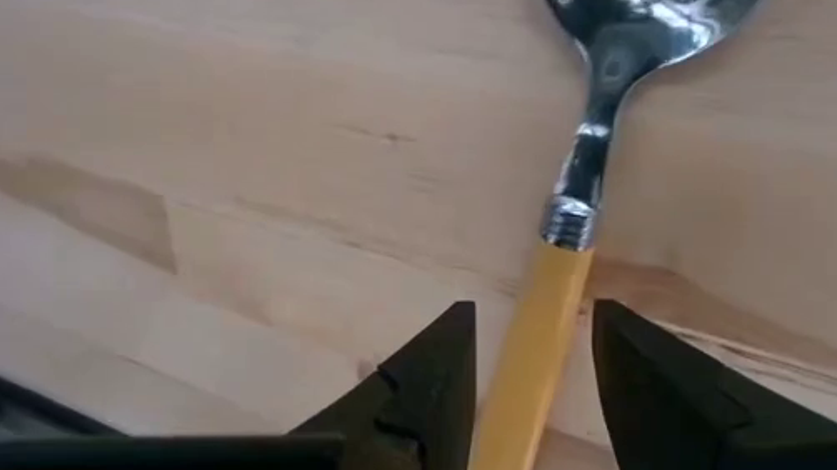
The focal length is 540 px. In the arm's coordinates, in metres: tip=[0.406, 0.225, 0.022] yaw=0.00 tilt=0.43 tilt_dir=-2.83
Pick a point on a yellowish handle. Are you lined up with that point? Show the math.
Yellowish handle: pixel (529, 364)
Going straight down, the gripper lands at: (569, 276)
Gap right in the picture ~ -0.008 m
Gap up in the picture ~ -0.026 m
Picture right, in the arm's axes = (cos(yaw), sin(yaw)) = (cos(0.00), sin(0.00)) = (1.000, 0.000)
Picture up, in the arm's axes = (-sin(yaw), cos(yaw)) = (0.000, 1.000)
Move = gap right * picture right + gap up * picture up = -0.008 * (1.000, 0.000) + (-0.026) * (0.000, 1.000) = (-0.008, -0.026) m
New position = tip + move = (0.406, 0.225) + (-0.008, -0.026) = (0.398, 0.199) m
Length of the move = sqrt((-0.008)**2 + (-0.026)**2) = 0.027 m
Lined up (within 0.02 m)? 0.027 >= 0.02, so no
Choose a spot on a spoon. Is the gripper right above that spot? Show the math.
Spoon: pixel (589, 214)
Going straight down, the gripper lands at: (569, 276)
Gap right in the picture ~ 0.002 m
Gap up in the picture ~ 0.015 m
Picture right, in the arm's axes = (cos(yaw), sin(yaw)) = (cos(0.00), sin(0.00)) = (1.000, 0.000)
Picture up, in the arm's axes = (-sin(yaw), cos(yaw)) = (0.000, 1.000)
Move = gap right * picture right + gap up * picture up = 0.002 * (1.000, 0.000) + 0.015 * (0.000, 1.000) = (0.002, 0.015) m
New position = tip + move = (0.406, 0.225) + (0.002, 0.015) = (0.408, 0.240) m
Length of the move = sqrt(0.002**2 + 0.015**2) = 0.015 m
Lined up (within 0.02 m)? 0.015 < 0.02, so yes
